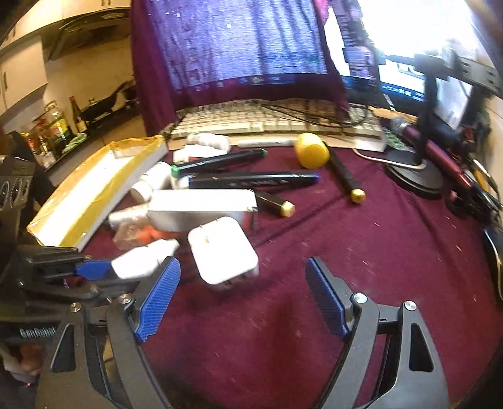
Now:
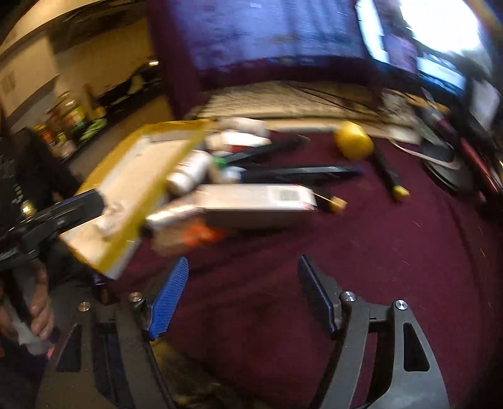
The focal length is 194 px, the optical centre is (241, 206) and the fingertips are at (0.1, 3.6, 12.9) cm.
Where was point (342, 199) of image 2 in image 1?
[293, 203]
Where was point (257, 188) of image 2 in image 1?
[201, 192]
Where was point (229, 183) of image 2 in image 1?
[179, 189]
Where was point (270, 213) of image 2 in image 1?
[213, 215]
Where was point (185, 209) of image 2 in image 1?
[142, 212]
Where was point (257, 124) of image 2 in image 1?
[220, 139]
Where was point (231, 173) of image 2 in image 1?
[185, 180]
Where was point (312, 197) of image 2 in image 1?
[255, 200]
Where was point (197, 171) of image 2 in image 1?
[157, 179]
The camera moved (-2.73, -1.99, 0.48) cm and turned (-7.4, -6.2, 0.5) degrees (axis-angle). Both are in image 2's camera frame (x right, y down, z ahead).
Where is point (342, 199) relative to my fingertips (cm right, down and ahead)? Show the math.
In image 1: (293, 203)
Lens distortion: too large to triangulate
Depth: about 16.6 cm
Right of the camera: about 9.5 cm
Down from the camera: about -0.6 cm
From the fingertips = (right, down, depth) - fingertips = (9.5, -0.6, 16.6) - (0.1, 3.6, 12.9) = (9.4, -4.2, 3.7) cm
Is that point where the fingertips would close? no
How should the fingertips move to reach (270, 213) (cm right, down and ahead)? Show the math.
In image 1: (213, 215)
Lens distortion: small
Corrected for the turn = (213, 215) rotated by (7.4, 6.2, -0.5) degrees = (234, 190)
Shift in x = 234 - 270 = -36 px
Pixels from centre = 234 - 241 = -7 px
Depth = (focal length * move right - pixels from centre * move ahead) / shift = (194 * (-2.73) - (-7) * 0.48) / (-36) = (-529.62 - (-3.36)) / (-36) = -526.26 / (-36) = 14.6 cm
Right of the camera = (x - centre x) * depth / focal length = (270 - 241) * 14.6 / 194 = 2.2 cm
Down from the camera = (y - centre y) * depth / focal length = (213 - 206) * 14.6 / 194 = 0.5 cm
From the fingertips = (right, down, depth) - fingertips = (2.2, 0.5, 14.6) - (0.1, 3.6, 12.9) = (2.1, -3.1, 1.7) cm
Is that point where the fingertips would close? no
